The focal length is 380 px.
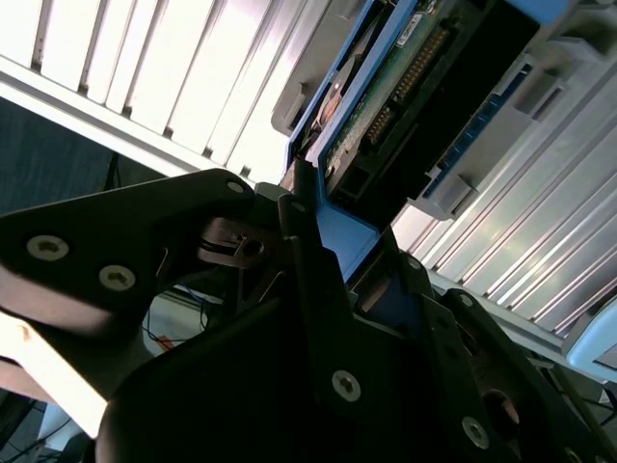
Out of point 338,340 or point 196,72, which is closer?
point 338,340

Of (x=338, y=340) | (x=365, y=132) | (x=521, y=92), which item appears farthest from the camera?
(x=521, y=92)

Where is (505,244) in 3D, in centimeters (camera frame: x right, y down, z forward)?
(21.8, 1.7, 41.8)

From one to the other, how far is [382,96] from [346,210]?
3.9cm

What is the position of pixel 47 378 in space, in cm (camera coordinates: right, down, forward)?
(-4.7, 2.7, 6.9)

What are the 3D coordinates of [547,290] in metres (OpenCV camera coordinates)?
(0.286, 0.074, 0.451)

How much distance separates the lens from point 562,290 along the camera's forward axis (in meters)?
0.452

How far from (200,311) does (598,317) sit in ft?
3.801

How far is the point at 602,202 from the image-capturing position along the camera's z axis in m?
0.392

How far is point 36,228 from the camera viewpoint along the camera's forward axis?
0.070 meters

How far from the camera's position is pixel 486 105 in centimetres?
32.4

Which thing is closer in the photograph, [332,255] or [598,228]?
[332,255]

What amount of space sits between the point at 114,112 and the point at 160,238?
12.28 inches

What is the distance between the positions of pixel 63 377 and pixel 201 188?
2.09 inches

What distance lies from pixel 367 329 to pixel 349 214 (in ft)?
0.167

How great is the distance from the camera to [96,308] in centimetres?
6.3

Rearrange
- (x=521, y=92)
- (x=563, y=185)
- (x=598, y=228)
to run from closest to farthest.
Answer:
(x=521, y=92)
(x=563, y=185)
(x=598, y=228)

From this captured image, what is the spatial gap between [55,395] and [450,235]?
1.303ft

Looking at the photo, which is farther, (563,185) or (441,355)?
(563,185)

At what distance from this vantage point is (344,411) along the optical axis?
0.062m

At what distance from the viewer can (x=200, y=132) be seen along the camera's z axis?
0.354m

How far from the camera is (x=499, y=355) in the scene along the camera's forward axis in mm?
106

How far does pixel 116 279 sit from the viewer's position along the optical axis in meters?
0.070
